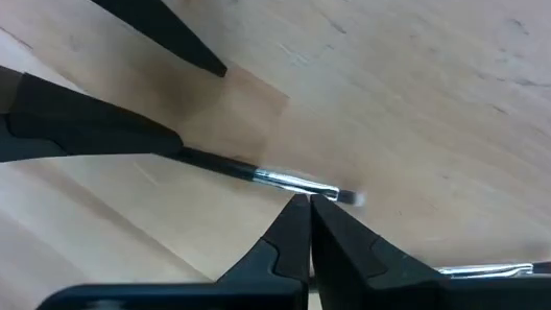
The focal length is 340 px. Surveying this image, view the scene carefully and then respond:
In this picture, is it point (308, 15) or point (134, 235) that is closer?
point (308, 15)

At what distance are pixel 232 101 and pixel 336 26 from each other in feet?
0.147

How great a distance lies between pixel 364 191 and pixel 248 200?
0.044 meters

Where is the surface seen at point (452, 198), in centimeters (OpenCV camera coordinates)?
(5.7, 1.4, 10.7)

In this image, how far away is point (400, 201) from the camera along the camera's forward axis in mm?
113

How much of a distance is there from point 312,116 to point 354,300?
0.066m

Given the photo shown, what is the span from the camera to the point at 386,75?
104 millimetres

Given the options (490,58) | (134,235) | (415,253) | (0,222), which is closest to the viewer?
(490,58)

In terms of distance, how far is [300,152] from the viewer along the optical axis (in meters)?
0.120

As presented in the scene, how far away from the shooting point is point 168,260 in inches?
6.07

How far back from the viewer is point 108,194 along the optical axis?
0.156 meters

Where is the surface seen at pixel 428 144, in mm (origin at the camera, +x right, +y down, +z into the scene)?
(48, -3, 105)

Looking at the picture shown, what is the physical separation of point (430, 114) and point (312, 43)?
43mm

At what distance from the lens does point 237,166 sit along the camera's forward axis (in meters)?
0.130

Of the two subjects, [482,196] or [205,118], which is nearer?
[482,196]

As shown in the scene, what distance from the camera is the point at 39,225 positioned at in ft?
0.586

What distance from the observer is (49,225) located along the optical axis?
0.176m

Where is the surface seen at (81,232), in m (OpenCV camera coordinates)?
(-0.096, 0.038, 0.169)

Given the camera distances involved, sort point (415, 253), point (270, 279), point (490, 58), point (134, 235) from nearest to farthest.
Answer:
point (270, 279) < point (490, 58) < point (415, 253) < point (134, 235)

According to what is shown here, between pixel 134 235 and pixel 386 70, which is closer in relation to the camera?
pixel 386 70

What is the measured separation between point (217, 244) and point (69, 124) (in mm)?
73

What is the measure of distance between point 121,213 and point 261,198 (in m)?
0.071

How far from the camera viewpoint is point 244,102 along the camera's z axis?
4.82 inches
